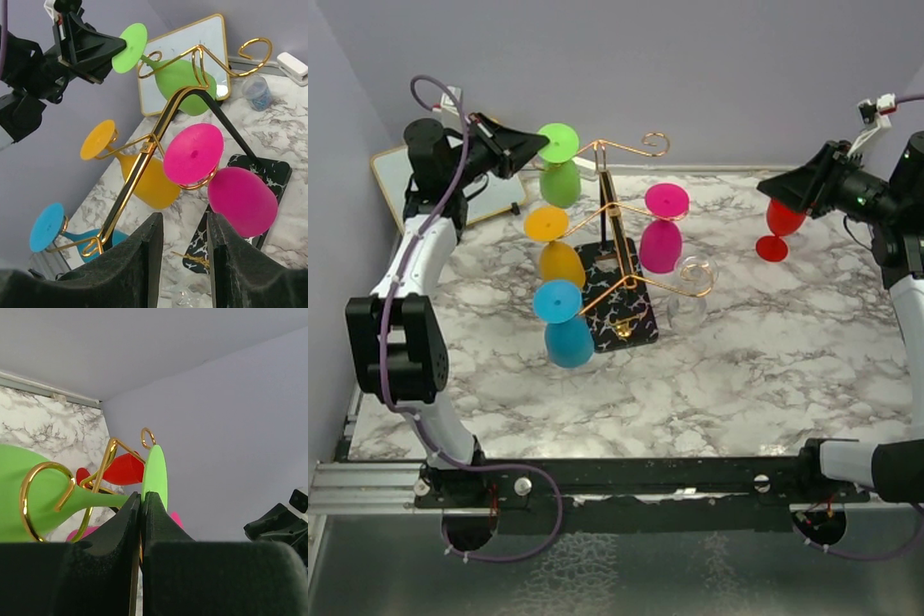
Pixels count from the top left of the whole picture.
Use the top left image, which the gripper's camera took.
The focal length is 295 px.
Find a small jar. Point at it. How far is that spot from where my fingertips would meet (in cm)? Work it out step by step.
Where the fingertips would meet: pixel (185, 216), depth ≈ 14.9 cm
Small jar: pixel (257, 91), depth ≈ 65.5 cm
Ahead = object depth - fingertip depth = 65.5 - 14.9 = 50.6 cm
Right of the fingertips ≈ 13.8 cm
Down from the fingertips ≈ -21.7 cm
Total distance = √(ahead² + right² + down²) = √(50.6² + 13.8² + (-21.7)²) = 56.8 cm
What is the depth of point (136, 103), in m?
0.94
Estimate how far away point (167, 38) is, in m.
0.81
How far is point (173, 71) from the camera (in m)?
0.47
